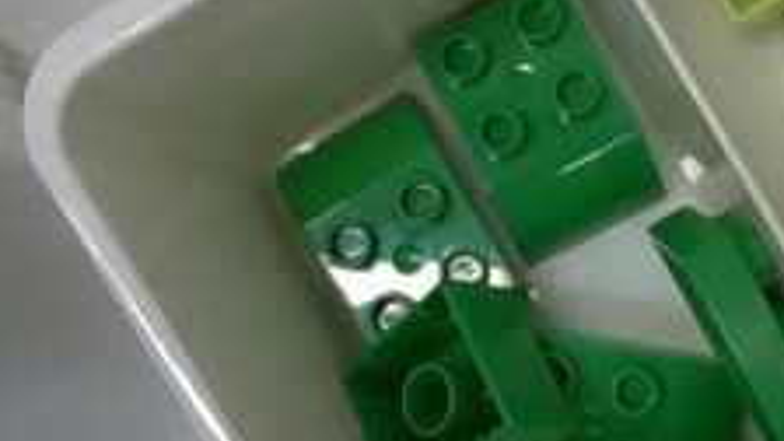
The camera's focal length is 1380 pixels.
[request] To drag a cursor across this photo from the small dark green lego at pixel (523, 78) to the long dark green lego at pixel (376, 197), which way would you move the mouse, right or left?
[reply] left
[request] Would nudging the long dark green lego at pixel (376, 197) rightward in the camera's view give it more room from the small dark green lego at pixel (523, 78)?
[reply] no
